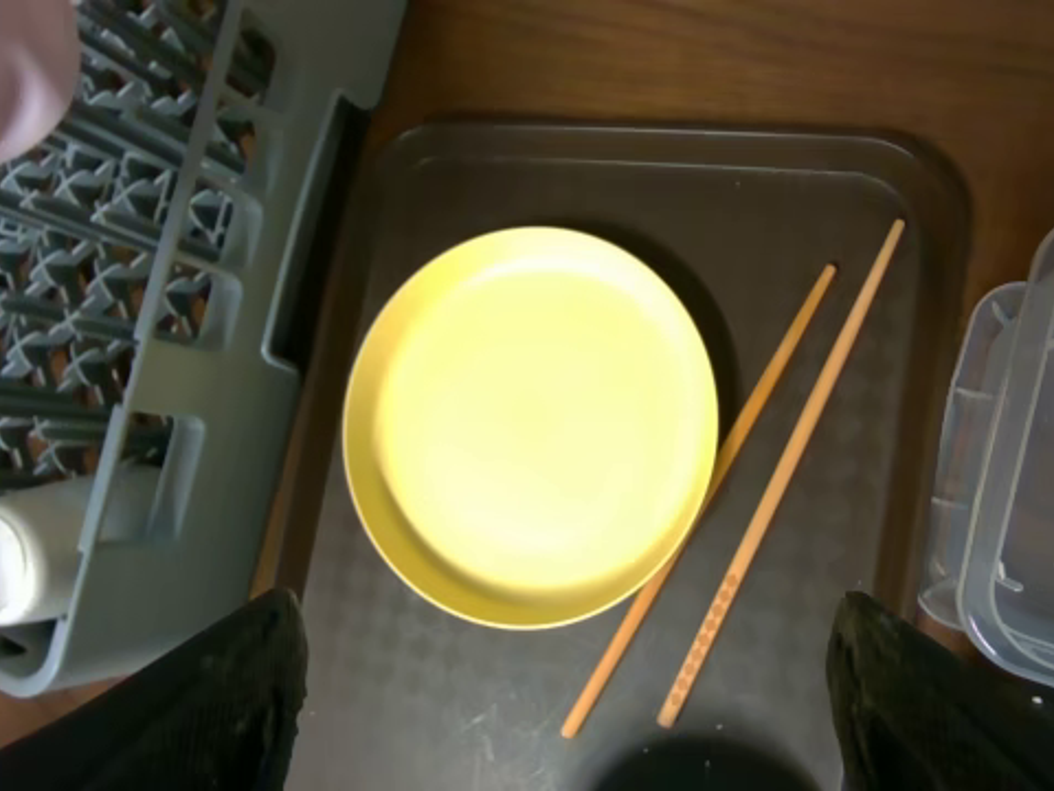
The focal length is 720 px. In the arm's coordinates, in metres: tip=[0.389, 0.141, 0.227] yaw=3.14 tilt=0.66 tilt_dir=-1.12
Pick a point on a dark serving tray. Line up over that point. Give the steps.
Dark serving tray: at (736, 207)
Going straight down, the gripper lands at: (730, 553)
Gap right in the image ≈ 0.008 m
Gap up in the image ≈ 0.156 m
Image right, in the arm's axes = (cos(yaw), sin(yaw)) = (cos(3.14), sin(3.14)) = (-1.000, 0.002)
Image up, in the arm's axes = (-sin(yaw), cos(yaw)) = (-0.002, -1.000)
Move = gap right × image right + gap up × image up = 0.008 × (-1.000, 0.002) + 0.156 × (-0.002, -1.000) = (-0.008, -0.156) m
Goal = tip + move = (0.389, 0.141) + (-0.008, -0.156) = (0.381, -0.015) m
Length of the move = √((-0.008)² + (-0.156)²) = 0.156 m
Lined up to begin with (within 0.02 m)? 0.156 ≥ 0.02, so no
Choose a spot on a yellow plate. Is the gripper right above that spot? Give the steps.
Yellow plate: at (532, 394)
Going straight down, the gripper lands at: (730, 553)
Gap right in the image ≈ -0.092 m
Gap up in the image ≈ 0.074 m
Image right, in the arm's axes = (cos(yaw), sin(yaw)) = (cos(3.14), sin(3.14)) = (-1.000, 0.002)
Image up, in the arm's axes = (-sin(yaw), cos(yaw)) = (-0.002, -1.000)
Move = gap right × image right + gap up × image up = -0.092 × (-1.000, 0.002) + 0.074 × (-0.002, -1.000) = (0.092, -0.074) m
Goal = tip + move = (0.389, 0.141) + (0.092, -0.074) = (0.481, 0.067) m
Length of the move = √(0.092² + (-0.074)²) = 0.118 m
Lined up (within 0.02 m)? 0.118 ≥ 0.02, so no
